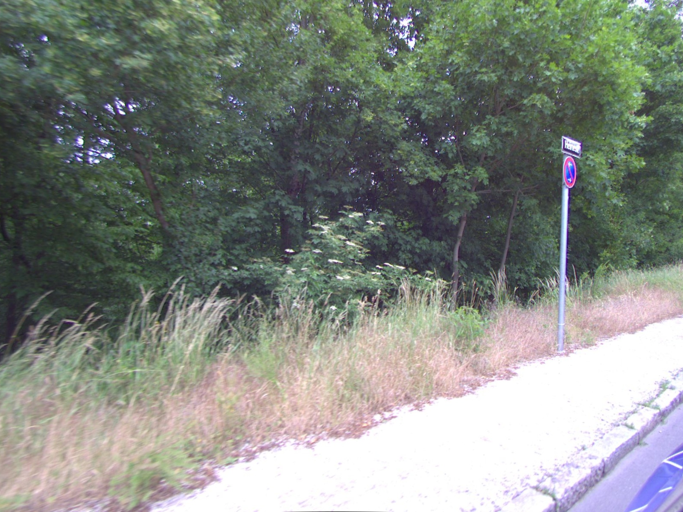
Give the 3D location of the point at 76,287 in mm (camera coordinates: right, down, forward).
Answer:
(-4776, 540, 7574)

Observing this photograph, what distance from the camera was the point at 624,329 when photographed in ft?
25.0

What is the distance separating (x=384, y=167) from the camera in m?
10.0

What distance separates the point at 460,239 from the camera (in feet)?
36.7

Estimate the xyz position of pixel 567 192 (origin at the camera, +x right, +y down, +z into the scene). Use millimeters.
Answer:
(5220, -1427, 9838)

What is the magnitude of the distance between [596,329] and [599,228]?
1653cm

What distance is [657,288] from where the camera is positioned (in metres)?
12.0

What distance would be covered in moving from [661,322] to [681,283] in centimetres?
552

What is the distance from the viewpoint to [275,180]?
1120 cm

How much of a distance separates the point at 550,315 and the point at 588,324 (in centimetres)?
119

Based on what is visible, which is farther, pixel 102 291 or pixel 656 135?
pixel 656 135

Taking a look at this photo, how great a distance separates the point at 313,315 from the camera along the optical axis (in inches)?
284

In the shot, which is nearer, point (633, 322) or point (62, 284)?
point (62, 284)

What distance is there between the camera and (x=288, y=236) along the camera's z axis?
10.4 meters

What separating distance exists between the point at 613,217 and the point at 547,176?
37.1ft

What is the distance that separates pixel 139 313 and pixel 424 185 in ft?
27.2

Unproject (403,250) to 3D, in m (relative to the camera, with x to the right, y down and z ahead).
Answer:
(1.47, -0.13, 10.18)

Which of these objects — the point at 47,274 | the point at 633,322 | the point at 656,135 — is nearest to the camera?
the point at 47,274

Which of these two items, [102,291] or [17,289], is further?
[102,291]

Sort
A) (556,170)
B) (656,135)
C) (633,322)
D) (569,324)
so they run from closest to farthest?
(569,324) → (633,322) → (556,170) → (656,135)

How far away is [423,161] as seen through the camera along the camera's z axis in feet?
29.2

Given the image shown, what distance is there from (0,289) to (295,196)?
5938 mm

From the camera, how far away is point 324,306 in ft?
24.2
